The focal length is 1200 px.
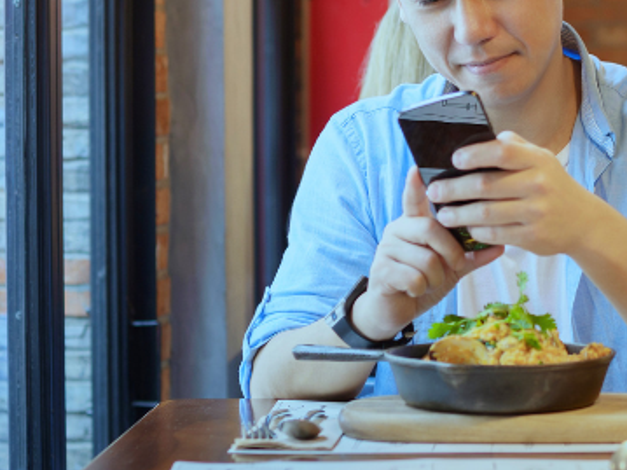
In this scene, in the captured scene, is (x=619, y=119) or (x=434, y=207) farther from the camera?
(x=619, y=119)

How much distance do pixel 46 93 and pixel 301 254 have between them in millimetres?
637

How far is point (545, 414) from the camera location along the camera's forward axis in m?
1.09

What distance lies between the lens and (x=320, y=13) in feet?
12.3

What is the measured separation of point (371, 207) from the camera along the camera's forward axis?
5.15ft

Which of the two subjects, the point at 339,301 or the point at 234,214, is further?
the point at 234,214

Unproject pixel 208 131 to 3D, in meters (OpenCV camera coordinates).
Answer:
(-0.22, -0.22, 2.53)

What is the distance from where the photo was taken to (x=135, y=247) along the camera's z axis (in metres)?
2.43

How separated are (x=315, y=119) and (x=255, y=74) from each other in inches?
20.5

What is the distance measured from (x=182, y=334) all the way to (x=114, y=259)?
304 mm

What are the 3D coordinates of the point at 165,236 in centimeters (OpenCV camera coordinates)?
(-30, 0, 251)

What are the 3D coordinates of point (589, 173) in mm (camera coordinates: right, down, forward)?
(353, -78, 1516)

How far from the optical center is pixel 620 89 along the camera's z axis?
159 centimetres

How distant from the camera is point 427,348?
1193 mm

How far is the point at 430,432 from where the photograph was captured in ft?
3.54

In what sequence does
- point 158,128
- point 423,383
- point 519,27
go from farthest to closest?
point 158,128 > point 519,27 > point 423,383

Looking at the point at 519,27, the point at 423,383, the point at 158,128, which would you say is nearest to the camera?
the point at 423,383

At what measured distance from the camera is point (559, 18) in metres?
1.48

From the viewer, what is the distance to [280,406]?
1272mm

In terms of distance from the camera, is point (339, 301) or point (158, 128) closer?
point (339, 301)

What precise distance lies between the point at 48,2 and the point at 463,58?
2.61 feet

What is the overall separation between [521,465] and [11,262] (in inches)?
44.2

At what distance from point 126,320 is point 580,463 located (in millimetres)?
1523
